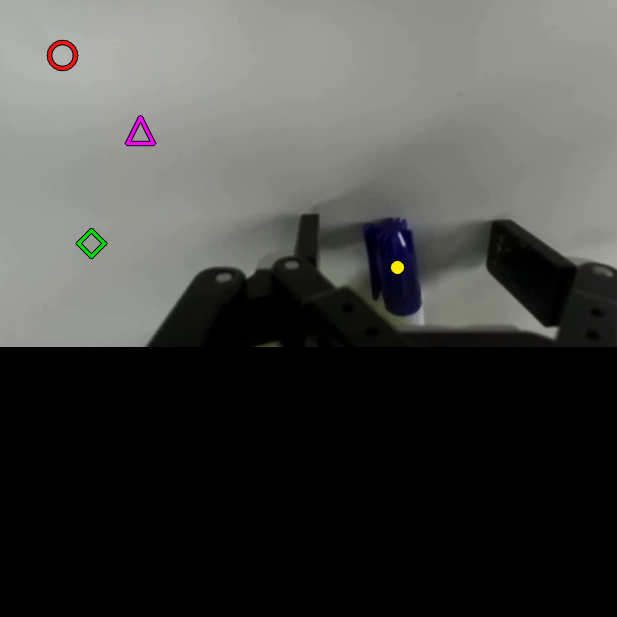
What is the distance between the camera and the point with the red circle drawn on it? 15.2 cm
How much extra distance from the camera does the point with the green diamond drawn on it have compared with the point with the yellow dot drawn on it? 3.0 cm
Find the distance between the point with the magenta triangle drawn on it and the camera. 16.2 cm
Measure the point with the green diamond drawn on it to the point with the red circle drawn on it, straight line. 8.2 cm
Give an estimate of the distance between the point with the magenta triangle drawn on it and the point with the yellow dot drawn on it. 11.1 cm
